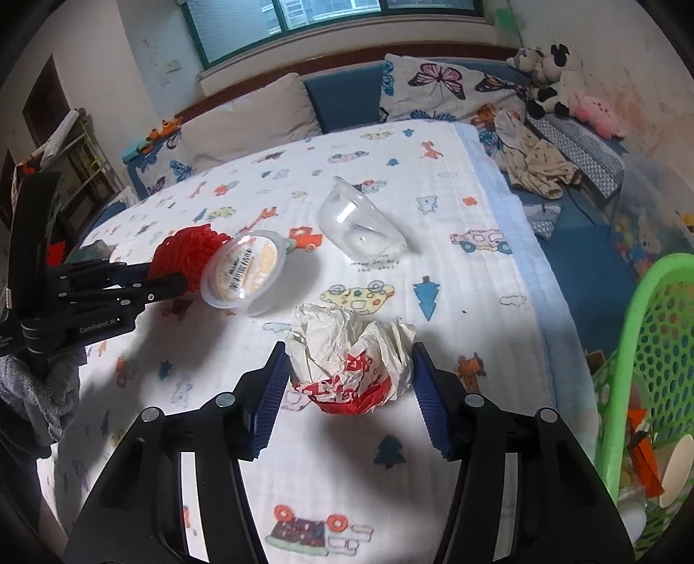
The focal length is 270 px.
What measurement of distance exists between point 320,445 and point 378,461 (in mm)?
32

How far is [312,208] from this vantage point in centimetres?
26.1

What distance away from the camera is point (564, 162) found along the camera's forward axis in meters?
0.605

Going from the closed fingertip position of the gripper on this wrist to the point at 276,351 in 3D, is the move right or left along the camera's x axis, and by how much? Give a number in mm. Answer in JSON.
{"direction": "left", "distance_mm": 32}

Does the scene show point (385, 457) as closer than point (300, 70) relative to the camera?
Yes

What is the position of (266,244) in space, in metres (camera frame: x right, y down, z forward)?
(-0.060, -0.026, 0.187)

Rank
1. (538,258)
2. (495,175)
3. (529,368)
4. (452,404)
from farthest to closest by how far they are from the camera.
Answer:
(495,175)
(538,258)
(529,368)
(452,404)

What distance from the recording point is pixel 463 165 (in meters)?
0.262

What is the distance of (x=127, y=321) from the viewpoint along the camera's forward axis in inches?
4.94

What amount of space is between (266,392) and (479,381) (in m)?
0.110

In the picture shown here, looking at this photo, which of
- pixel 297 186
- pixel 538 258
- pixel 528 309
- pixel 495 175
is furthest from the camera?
pixel 297 186

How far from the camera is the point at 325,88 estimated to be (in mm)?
888

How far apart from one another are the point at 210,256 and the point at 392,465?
0.627 ft

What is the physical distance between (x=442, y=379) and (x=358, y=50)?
1449 mm

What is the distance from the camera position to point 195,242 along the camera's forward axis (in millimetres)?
187

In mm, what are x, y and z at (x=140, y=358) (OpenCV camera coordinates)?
(-194, 73, 185)

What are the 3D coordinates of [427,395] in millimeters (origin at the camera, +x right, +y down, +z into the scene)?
(30, 43, 91)

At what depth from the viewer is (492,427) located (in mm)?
60

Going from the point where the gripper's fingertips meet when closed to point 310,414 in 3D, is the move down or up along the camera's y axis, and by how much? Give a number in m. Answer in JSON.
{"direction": "down", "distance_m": 0.039}

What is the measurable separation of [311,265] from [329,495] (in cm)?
16.3

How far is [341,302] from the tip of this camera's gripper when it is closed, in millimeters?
56

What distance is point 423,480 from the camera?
0.330 feet

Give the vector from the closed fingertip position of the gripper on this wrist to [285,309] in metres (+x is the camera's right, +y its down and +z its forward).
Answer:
(-0.046, -0.015, 0.058)

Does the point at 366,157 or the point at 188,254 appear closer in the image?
the point at 188,254

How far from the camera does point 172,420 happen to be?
63 mm

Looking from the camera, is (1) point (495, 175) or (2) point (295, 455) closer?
(2) point (295, 455)

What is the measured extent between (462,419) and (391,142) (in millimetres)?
348
